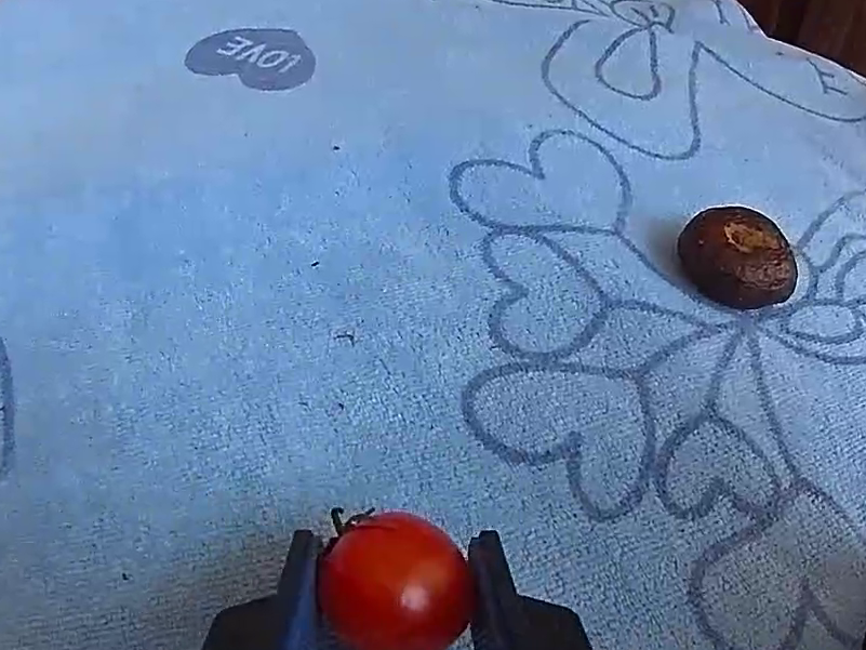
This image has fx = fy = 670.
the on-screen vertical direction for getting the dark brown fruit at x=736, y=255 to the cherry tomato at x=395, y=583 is down
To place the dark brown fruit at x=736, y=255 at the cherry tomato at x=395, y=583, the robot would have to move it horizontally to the left in the image.
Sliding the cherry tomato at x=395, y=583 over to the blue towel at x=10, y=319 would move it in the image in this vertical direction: up.
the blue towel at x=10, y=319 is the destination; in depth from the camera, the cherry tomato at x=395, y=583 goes farther
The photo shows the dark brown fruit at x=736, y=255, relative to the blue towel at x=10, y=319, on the right.
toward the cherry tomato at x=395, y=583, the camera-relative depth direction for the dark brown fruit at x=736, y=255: closer
